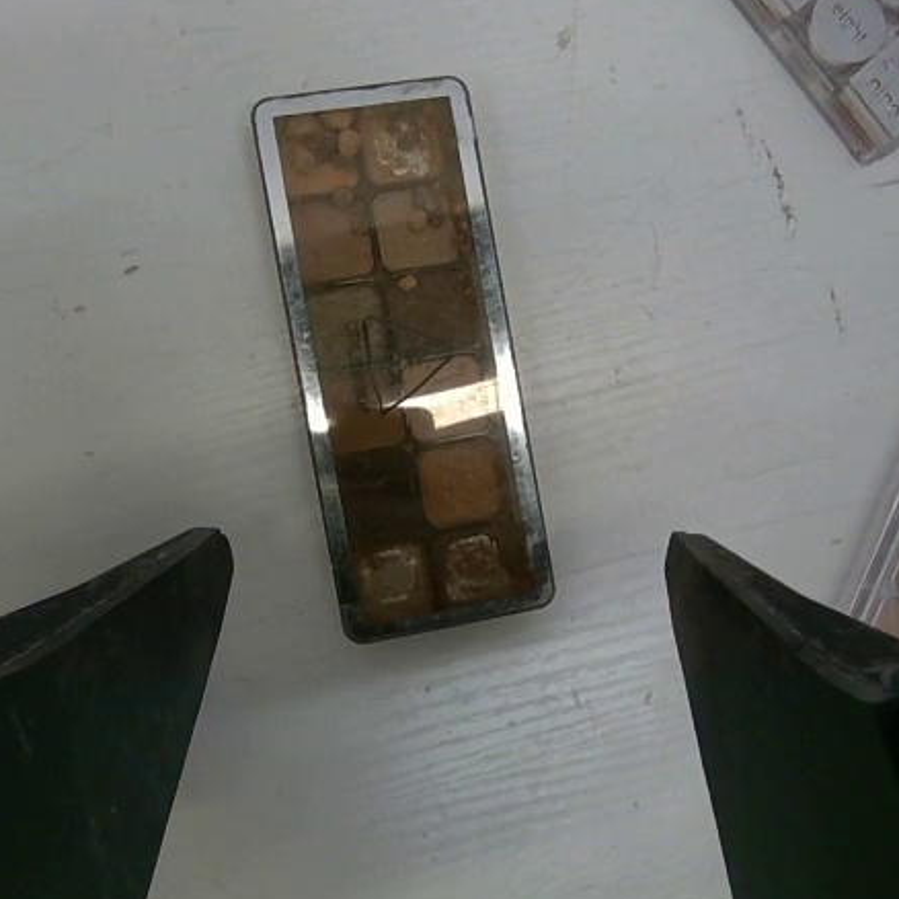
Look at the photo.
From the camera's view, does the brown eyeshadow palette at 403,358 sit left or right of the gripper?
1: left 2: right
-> 1
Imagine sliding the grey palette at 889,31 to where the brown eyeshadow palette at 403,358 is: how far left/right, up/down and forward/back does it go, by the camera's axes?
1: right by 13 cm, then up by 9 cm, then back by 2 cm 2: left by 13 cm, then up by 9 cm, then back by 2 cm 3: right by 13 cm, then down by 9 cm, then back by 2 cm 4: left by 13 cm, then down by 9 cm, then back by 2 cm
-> 4
